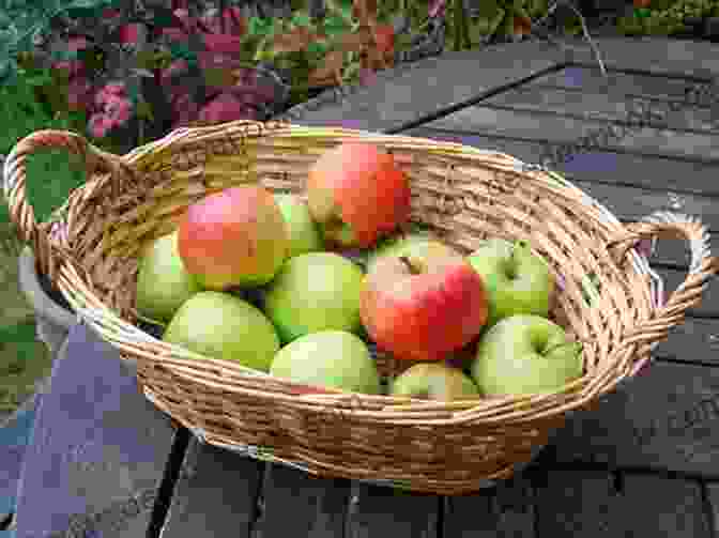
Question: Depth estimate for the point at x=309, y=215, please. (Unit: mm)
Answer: About 887 mm

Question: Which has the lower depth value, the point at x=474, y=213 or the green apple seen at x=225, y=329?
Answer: The green apple seen at x=225, y=329

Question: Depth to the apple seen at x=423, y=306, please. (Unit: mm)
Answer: About 768 mm

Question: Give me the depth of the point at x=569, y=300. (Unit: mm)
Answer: About 845 mm

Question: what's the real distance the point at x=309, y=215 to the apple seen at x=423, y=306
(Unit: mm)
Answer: About 151 mm

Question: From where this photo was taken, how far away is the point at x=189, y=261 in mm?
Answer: About 809 mm

